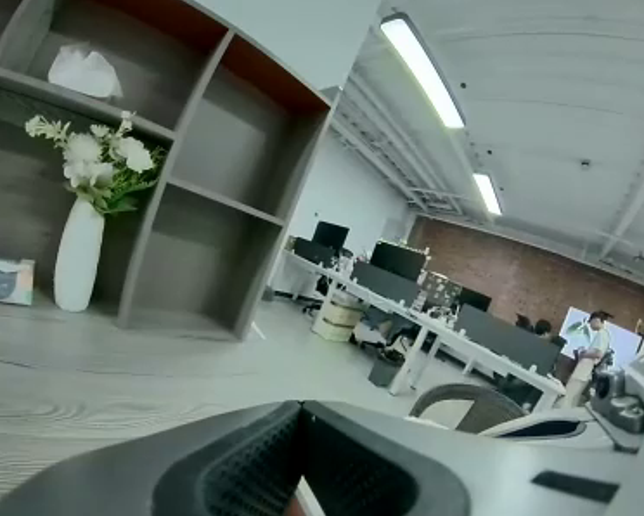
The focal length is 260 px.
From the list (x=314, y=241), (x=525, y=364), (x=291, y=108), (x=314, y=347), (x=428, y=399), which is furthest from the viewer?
(x=314, y=241)

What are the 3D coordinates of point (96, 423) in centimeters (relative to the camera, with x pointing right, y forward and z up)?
(-23.3, 18.4, -16.9)

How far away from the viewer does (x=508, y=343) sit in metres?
1.728

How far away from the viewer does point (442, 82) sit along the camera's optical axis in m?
1.703

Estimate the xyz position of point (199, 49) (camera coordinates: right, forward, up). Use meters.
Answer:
(-0.228, 0.411, 0.414)

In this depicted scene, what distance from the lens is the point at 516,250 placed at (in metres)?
4.426

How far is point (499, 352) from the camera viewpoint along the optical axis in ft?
5.737

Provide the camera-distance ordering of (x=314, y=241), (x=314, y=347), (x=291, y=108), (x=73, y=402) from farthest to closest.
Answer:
1. (x=314, y=241)
2. (x=314, y=347)
3. (x=291, y=108)
4. (x=73, y=402)

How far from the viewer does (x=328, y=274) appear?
312.7 centimetres

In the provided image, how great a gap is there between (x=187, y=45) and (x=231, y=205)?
0.337m

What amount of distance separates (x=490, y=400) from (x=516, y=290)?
13.918 ft

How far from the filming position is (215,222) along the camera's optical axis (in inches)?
21.89

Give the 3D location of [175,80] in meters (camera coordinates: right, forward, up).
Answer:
(-0.270, 0.409, 0.346)

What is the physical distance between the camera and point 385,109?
2.899m

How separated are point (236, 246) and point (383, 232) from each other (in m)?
4.947

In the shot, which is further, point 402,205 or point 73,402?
point 402,205

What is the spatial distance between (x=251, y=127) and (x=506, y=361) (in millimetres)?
2179

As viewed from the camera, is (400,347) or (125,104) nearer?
(125,104)

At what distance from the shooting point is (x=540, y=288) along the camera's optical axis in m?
3.981

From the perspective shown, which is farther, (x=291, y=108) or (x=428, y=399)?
(x=428, y=399)

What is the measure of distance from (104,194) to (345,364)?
2607mm

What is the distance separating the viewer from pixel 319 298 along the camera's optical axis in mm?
4362

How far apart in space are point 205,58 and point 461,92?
2.719 meters
